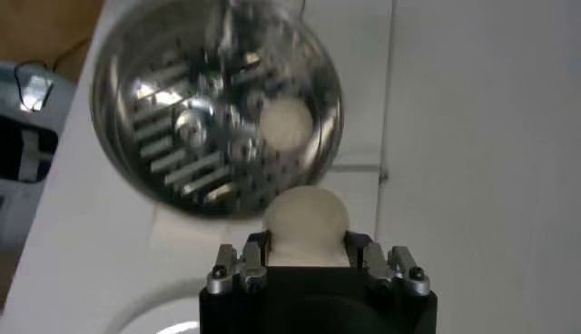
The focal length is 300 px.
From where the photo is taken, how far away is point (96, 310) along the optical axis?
46.0cm

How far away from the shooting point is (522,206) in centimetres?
61.8

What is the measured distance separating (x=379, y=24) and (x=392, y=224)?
475mm

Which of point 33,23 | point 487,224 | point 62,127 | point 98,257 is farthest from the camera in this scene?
point 33,23

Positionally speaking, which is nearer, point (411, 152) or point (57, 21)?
point (411, 152)

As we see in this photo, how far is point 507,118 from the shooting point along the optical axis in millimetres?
630

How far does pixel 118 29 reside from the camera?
33.6 centimetres

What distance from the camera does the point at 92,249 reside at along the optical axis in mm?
472

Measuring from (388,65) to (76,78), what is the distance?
1.207 meters

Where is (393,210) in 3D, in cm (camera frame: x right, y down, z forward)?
(20.3, 8.5, 60.4)

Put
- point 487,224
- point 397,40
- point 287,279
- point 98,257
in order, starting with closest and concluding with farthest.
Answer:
point 287,279, point 98,257, point 487,224, point 397,40

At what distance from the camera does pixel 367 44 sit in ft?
2.284

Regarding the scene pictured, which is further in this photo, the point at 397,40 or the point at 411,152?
the point at 397,40

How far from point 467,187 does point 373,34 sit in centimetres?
40.9

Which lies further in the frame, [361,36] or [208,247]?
[361,36]

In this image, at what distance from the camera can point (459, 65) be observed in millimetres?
618

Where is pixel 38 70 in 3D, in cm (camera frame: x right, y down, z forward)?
(-83.8, -32.1, 96.8)

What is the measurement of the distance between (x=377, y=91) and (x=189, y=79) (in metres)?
0.433

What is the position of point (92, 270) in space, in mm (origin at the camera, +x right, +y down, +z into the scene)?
(-320, 161, 467)

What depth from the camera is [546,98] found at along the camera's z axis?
2.164ft

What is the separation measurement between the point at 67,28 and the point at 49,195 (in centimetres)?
110.5

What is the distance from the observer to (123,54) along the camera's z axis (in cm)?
36.2

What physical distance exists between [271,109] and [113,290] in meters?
0.383
